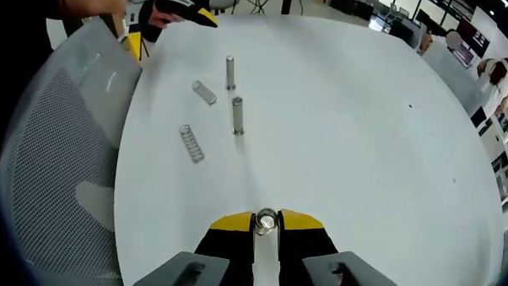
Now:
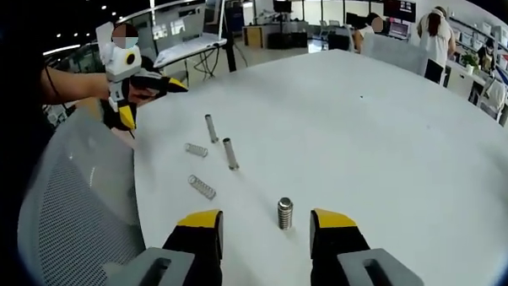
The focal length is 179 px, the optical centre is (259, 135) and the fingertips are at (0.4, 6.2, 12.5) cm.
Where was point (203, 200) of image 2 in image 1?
[188, 160]
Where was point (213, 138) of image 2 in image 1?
[229, 85]
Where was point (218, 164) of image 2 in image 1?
[223, 119]
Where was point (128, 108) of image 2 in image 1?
[139, 35]
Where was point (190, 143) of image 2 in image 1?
[200, 82]
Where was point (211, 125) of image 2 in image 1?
[231, 70]
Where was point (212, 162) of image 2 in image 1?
[216, 115]
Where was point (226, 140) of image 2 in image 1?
[237, 100]
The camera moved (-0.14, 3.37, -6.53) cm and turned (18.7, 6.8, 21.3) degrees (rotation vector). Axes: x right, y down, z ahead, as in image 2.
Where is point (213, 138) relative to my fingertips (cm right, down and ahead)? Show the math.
In image 1: (229, 85)
Lens distortion: small
With the camera's turn undone = (229, 85) rotated by (-18.7, -6.8, -21.3) degrees = (202, 161)
Parallax in y = 161 − 138 = 23 px
Pixels from centre = 161 − 135 = 26 px
Depth = (focal length × move down − pixels from centre × move ahead) / parallax = (179 × 3.37 − 26 × (-6.53)) / 23 = (603.23 − (-169.78)) / 23 = 773.01 / 23 = 33.6 cm
Right of the camera ≈ -9.0 cm
Down from the camera ≈ 0.7 cm
Offset = (right, down, depth) − fingertips = (-9.0, 0.7, 33.6) − (0.4, 6.2, 12.5) = (-9.4, -5.5, 21.1) cm
Between the fingers? no
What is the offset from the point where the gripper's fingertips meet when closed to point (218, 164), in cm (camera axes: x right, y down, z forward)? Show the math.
In image 1: (223, 119)
Lens distortion: small
With the camera's turn undone = (223, 119) rotated by (-18.7, -6.8, -21.3) degrees = (206, 197)
Parallax in y = 197 − 164 = 33 px
Pixels from centre = 197 − 135 = 62 px
Depth = (focal length × move down − pixels from centre × move ahead) / parallax = (179 × 3.37 − 62 × (-6.53)) / 33 = (603.23 − (-404.86)) / 33 = 1008.09 / 33 = 30.5 cm
Right of the camera ≈ -7.2 cm
Down from the camera ≈ 5.1 cm
Offset = (right, down, depth) − fingertips = (-7.2, 5.1, 30.5) − (0.4, 6.2, 12.5) = (-7.6, -1.1, 18.0) cm
Between the fingers? no
